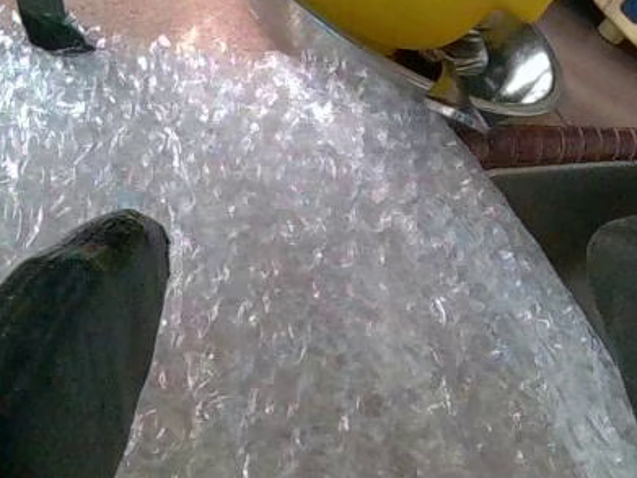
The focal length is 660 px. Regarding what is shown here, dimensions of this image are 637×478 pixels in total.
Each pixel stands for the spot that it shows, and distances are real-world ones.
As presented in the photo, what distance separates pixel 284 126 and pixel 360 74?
4.1 cm

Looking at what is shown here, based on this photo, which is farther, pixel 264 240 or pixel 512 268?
pixel 512 268

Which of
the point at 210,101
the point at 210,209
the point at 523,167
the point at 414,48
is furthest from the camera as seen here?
the point at 523,167

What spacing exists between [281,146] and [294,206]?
0.024 metres

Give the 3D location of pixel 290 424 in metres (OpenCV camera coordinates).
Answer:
(-0.005, 0.037, 0.134)

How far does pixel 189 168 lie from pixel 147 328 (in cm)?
8.0

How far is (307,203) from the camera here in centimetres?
17.8

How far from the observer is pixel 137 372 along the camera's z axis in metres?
0.092

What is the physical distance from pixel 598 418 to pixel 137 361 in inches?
5.20

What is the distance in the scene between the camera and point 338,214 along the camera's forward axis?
0.592ft

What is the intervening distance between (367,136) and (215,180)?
60 millimetres

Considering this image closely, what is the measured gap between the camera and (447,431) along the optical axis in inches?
5.86

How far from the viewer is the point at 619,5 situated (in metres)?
0.405

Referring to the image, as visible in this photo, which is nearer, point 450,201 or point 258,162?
point 258,162

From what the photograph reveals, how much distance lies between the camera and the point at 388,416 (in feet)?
0.475

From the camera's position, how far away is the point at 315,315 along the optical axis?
155 millimetres

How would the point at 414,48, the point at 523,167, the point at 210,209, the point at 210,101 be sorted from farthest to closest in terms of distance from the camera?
the point at 523,167, the point at 414,48, the point at 210,101, the point at 210,209

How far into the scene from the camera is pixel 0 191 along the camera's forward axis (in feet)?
0.468

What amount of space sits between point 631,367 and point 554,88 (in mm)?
197

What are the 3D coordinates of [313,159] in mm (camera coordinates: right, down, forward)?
(-1, -24, 192)

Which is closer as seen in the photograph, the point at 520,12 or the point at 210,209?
the point at 210,209

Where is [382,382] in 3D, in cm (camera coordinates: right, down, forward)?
(1.5, 3.3, 15.0)

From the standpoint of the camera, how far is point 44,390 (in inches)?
2.51
